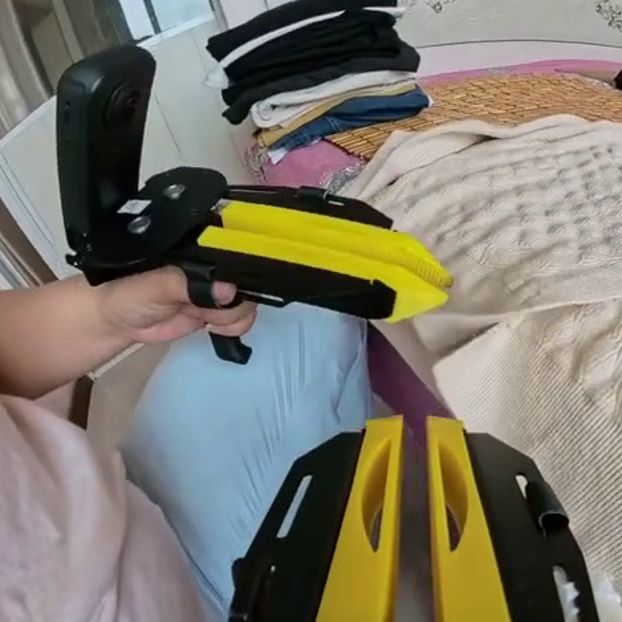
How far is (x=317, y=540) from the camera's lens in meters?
0.068

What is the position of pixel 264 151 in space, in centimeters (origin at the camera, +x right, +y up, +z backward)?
(-11.1, 34.6, -81.4)

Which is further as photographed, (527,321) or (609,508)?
(527,321)

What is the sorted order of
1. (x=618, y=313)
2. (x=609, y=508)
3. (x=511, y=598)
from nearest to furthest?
(x=511, y=598) → (x=609, y=508) → (x=618, y=313)

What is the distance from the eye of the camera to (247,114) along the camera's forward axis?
2.344 feet

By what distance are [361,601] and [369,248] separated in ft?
0.460

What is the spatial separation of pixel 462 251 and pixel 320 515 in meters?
0.269

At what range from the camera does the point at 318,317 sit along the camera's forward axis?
39.7cm

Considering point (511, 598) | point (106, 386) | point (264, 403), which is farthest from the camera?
point (106, 386)

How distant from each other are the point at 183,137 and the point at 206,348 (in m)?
1.090

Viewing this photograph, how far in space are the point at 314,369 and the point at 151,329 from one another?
0.642 ft

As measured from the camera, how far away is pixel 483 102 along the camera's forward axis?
72.3 centimetres

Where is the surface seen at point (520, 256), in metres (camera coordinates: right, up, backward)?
(0.155, 0.049, -0.260)

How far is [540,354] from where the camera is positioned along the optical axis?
0.664 feet

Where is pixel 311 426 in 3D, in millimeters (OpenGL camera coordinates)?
(-2, -113, -366)

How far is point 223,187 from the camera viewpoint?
19.6 cm

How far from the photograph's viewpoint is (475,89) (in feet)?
2.809

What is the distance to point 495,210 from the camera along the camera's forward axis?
328mm

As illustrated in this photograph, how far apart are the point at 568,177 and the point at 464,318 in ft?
0.851

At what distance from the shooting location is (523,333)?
21.6cm

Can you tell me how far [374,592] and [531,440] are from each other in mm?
182

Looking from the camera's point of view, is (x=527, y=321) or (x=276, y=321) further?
(x=276, y=321)

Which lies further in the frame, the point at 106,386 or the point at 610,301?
the point at 106,386
